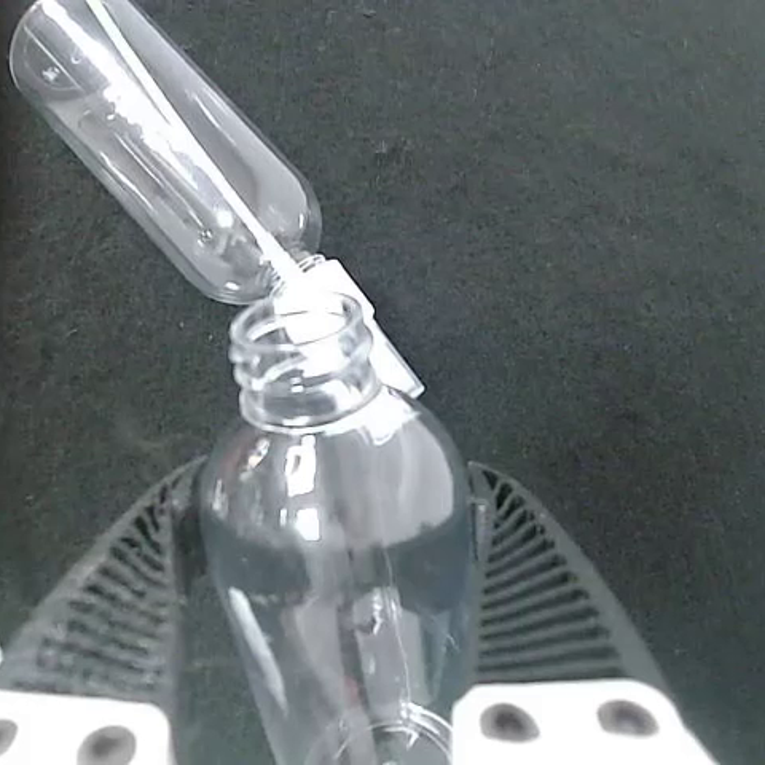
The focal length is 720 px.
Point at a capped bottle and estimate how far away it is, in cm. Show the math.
Position in the image: (164, 144)
Edge pixels: (168, 254), (276, 151)
Size in pixels = √((276 − 168)² + (254 − 151)²) = 149 px
Real size ≈ 4.0 cm
Depth = focal length × real size / size in pixels = 720 × 4.0 / 149 = 19.3 cm
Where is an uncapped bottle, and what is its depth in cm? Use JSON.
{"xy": [333, 606], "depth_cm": 11.4}
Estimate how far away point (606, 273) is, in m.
0.216
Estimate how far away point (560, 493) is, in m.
0.189
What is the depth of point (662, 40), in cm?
25.5
